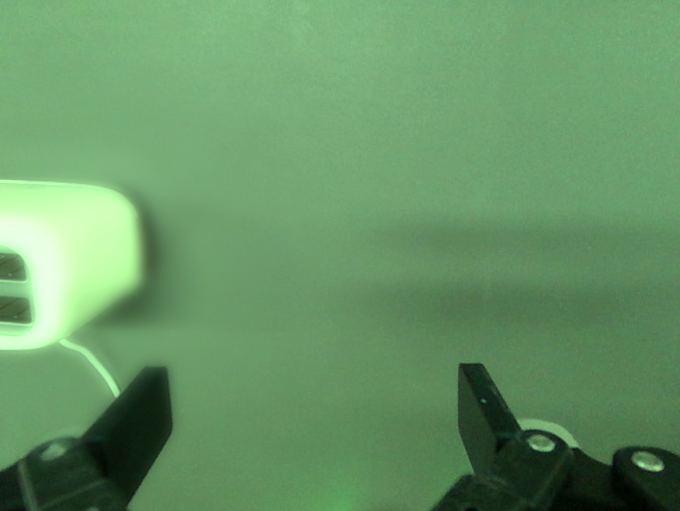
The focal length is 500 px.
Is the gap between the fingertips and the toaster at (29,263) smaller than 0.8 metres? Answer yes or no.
yes
